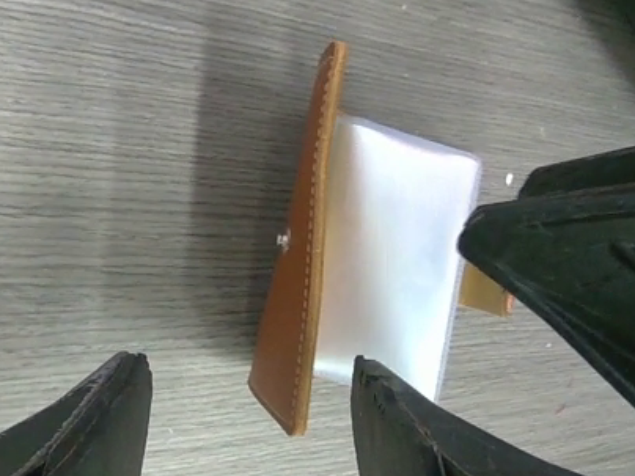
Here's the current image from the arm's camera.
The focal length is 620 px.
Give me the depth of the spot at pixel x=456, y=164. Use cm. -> About 24.3cm.
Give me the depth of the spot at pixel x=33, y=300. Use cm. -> About 18.9cm.
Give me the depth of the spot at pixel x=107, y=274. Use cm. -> About 20.1cm.
